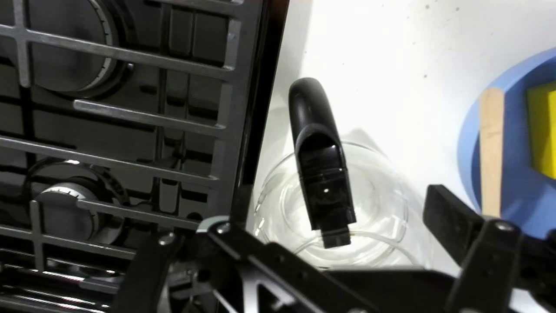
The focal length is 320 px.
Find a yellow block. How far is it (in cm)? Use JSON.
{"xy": [541, 94], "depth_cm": 27.5}
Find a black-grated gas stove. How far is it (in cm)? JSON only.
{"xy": [137, 77], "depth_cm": 32.9}
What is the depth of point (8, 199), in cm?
38.5
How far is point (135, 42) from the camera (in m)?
0.310
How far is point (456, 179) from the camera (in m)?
0.322
